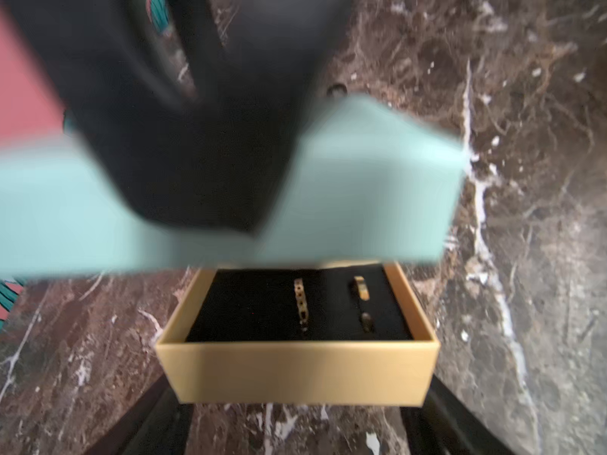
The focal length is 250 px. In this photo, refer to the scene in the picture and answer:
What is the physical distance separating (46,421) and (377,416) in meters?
0.378

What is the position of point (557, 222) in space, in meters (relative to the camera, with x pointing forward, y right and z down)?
(0.177, 0.170, -0.004)

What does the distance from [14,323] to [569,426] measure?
0.643 meters

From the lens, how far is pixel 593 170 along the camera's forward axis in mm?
179

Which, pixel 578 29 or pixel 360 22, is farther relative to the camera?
pixel 360 22

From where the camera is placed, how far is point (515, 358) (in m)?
0.163

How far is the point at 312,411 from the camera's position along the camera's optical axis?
195 millimetres

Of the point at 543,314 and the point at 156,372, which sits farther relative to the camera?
the point at 156,372

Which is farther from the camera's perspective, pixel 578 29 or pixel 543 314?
pixel 578 29

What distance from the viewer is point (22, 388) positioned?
329mm

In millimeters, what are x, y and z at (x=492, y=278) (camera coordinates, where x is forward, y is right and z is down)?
(181, 129, 33)

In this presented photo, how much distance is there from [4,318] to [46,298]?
0.138 meters

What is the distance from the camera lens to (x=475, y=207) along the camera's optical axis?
199 mm

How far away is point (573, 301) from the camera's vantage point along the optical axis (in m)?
0.162

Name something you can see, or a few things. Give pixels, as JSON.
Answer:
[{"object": "tan box", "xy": [292, 370]}]

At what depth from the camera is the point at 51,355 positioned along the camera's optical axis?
12.96 inches

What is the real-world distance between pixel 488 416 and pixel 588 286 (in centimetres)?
9.6

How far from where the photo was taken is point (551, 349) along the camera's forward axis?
15.9 centimetres
